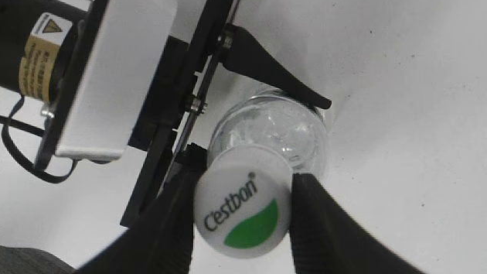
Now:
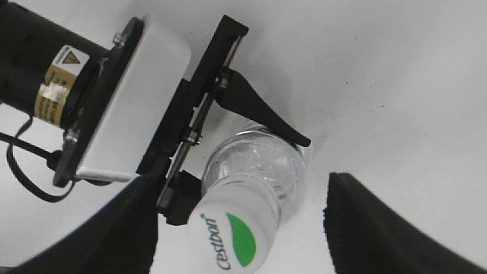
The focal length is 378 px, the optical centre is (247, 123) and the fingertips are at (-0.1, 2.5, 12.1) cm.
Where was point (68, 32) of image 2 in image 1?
out of view
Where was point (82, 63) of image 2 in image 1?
[64, 30]
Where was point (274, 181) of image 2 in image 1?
[293, 151]
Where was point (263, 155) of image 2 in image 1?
[279, 123]
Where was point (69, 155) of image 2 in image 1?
[47, 132]
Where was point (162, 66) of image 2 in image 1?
[142, 23]
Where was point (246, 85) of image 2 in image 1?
[253, 43]
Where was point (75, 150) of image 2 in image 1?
[52, 127]
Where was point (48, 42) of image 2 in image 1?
[24, 11]
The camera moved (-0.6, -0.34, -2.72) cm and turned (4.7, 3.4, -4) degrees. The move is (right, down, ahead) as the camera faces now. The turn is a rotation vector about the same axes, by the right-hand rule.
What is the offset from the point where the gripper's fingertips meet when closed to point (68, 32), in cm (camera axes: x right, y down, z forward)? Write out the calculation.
Same point in image 1: out of view, so can't triangulate
Estimated depth ≈ 22.8 cm
Right of the camera = (x − centre x) × depth ÷ focal length = (68 − 247) × 22.8 ÷ 378 = -10.8 cm
Down from the camera = (y − centre y) × depth ÷ focal length = (32 − 123) × 22.8 ÷ 378 = -5.5 cm
From the fingertips = (right, down, depth) − fingertips = (-10.8, -5.5, 22.8) − (-0.1, 2.5, 12.1) = (-10.7, -8.0, 10.7) cm
If I closed now, would that point be between the fingertips? no
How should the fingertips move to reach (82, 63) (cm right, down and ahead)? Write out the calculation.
Same point in image 1: (64, 30)
Lens distortion: small
With the camera's turn undone = (64, 30) rotated by (-4.7, -3.4, 4) degrees = (45, 47)
Parallax in x = 45 − 82 = -37 px
Pixels from centre = 45 − 247 = -202 px
Depth = (focal length × move right − pixels from centre × move ahead) ÷ parallax = (378 × (-0.6) − (-202) × (-2.72)) ÷ (-37) = (-226.8 − 549.44) ÷ (-37) = -776.24 ÷ (-37) = 21.0 cm
Right of the camera = (x − centre x) × depth ÷ focal length = (82 − 247) × 21.0 ÷ 378 = -9.2 cm
Down from the camera = (y − centre y) × depth ÷ focal length = (63 − 123) × 21.0 ÷ 378 = -3.3 cm
From the fingertips = (right, down, depth) − fingertips = (-9.2, -3.3, 21.0) − (-0.1, 2.5, 12.1) = (-9.1, -5.8, 8.9) cm
If I closed now, would that point be between the fingertips? no
